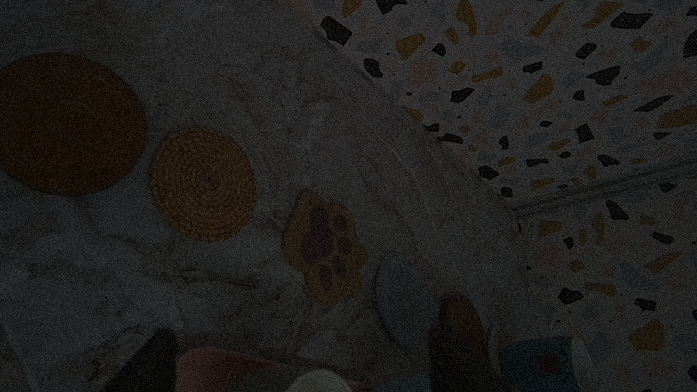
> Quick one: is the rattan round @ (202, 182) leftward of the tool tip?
yes
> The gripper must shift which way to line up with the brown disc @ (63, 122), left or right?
left
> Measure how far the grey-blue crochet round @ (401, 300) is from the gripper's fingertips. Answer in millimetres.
~392 millimetres
